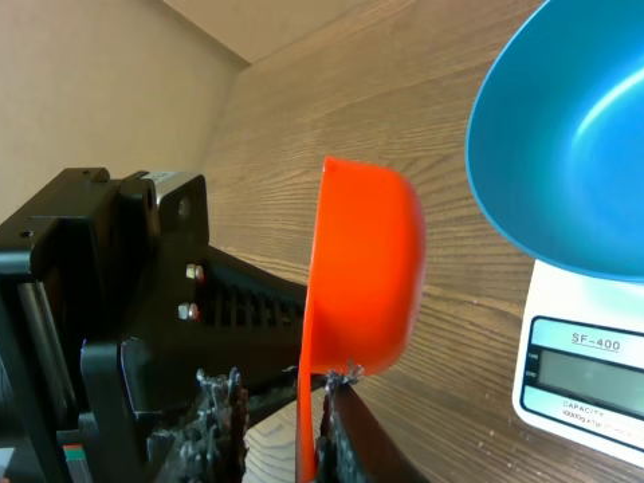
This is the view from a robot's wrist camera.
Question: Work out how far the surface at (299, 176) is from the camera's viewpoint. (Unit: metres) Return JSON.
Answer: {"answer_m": 0.571}

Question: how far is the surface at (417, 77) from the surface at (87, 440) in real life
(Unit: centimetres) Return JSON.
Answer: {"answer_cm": 44.8}

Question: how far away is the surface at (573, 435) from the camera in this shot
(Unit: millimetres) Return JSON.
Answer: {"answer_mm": 240}

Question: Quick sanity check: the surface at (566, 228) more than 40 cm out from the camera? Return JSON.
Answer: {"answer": false}

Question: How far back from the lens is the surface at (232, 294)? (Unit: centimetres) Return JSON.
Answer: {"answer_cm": 14.3}

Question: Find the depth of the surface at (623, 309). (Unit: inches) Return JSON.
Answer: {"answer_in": 9.3}

